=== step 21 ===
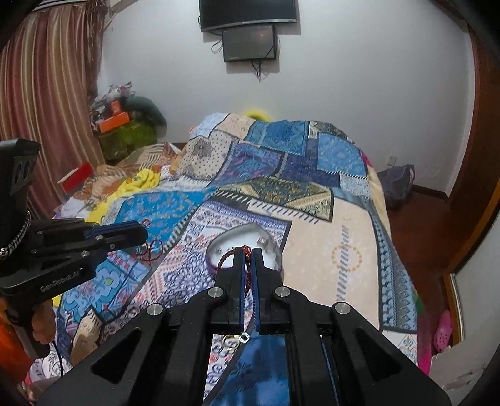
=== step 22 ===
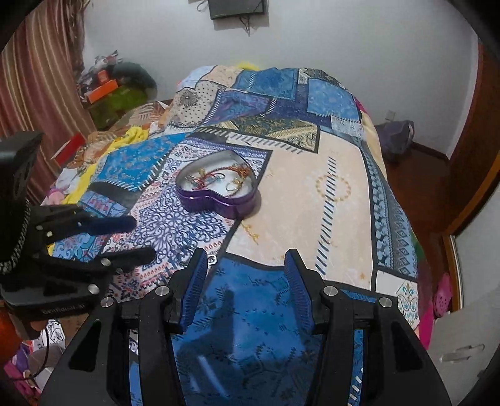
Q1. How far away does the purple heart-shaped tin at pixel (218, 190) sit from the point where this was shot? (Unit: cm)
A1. 23.0

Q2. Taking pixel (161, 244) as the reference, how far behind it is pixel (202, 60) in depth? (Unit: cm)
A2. 101.7

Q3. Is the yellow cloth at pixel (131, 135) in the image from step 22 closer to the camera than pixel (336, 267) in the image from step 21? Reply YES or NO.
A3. NO

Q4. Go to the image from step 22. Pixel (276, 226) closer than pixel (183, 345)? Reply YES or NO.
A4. NO

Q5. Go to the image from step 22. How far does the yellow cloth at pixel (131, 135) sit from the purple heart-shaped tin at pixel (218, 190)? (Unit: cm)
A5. 63.3

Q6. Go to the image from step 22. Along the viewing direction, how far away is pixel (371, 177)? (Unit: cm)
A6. 26.2

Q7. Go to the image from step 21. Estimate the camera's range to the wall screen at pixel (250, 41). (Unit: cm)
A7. 99.3

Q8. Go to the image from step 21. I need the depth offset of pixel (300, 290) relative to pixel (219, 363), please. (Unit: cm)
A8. 8.2

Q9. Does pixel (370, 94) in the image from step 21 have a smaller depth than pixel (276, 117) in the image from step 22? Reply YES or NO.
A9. NO

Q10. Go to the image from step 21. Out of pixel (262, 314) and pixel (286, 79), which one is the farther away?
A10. pixel (286, 79)

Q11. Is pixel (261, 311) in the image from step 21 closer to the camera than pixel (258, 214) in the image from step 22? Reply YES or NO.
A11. YES

